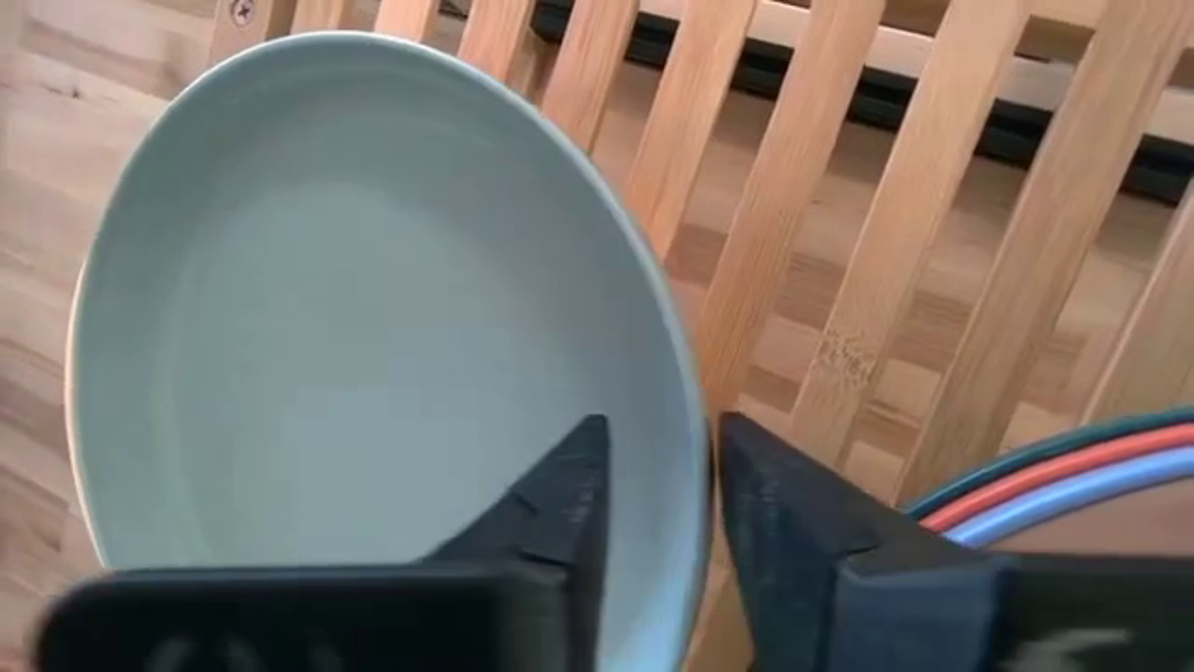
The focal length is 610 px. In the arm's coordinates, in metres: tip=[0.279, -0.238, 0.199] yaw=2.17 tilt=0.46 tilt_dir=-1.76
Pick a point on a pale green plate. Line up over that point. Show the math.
Pale green plate: at (375, 299)
Going straight down, the gripper lands at: (668, 438)
Offset right in the image ≈ -0.080 m
Offset up in the image ≈ 0.027 m
Image right, in the arm's axes = (cos(yaw), sin(yaw)) = (cos(2.17), sin(2.17)) = (-0.564, 0.826)
Image up, in the arm's axes = (-sin(yaw), cos(yaw)) = (-0.826, -0.564)
Move = offset right × image right + offset up × image up = -0.080 × (-0.564, 0.826) + 0.027 × (-0.826, -0.564) = (0.023, -0.081) m
Goal = tip + move = (0.279, -0.238) + (0.023, -0.081) = (0.302, -0.319) m
Length of the move = √(0.023² + (-0.081)²) = 0.084 m
Lined up already (within 0.02 m)? 0.084 ≥ 0.02, so no
